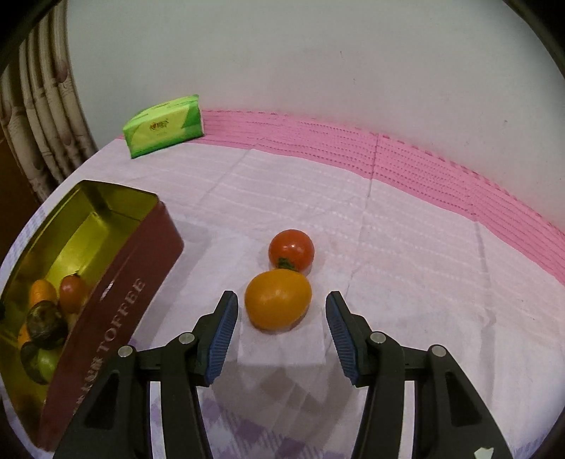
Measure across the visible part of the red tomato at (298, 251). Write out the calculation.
Real size ≈ 2.9 cm
Endpoints: (269, 245), (314, 255)
Size in pixels = √((314 − 269)² + (255 − 245)²) = 46 px
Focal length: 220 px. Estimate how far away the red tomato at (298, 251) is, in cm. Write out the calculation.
Distance = focal length × real size / size in pixels = 220 × 2.9 / 46 = 13.9 cm
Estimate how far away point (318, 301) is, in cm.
13.4
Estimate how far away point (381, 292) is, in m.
0.14
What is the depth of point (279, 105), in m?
0.33
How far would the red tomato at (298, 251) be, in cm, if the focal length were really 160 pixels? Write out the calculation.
Distance = focal length × real size / size in pixels = 160 × 2.9 / 46 = 10.1 cm
